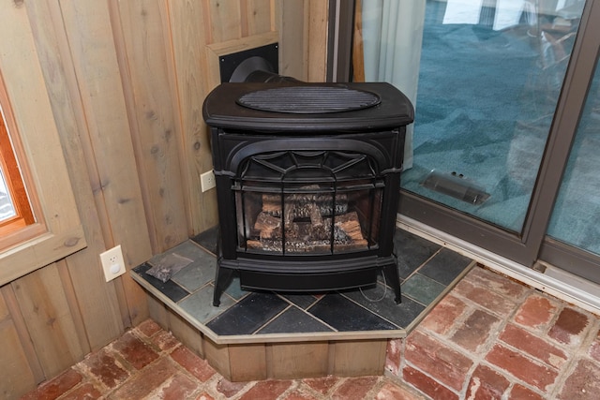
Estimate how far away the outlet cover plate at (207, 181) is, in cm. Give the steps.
Opposite edges: (207, 171), (207, 191)
Real size: about 8.6 cm
Apparent size = 191 - 171 = 20 px
Focal length: about 500 px
Distance from the camera = focal length * real size / apparent size = 500 * 8.6 / 20 = 215.0 cm
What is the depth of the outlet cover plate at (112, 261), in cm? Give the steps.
Opposite edges: (109, 248), (116, 277)
Real size: about 11.4 cm
Apparent size = sqrt((116 - 109)^2 + (277 - 248)^2) = 30 px
Distance from the camera = focal length * real size / apparent size = 500 * 11.4 / 30 = 190.0 cm
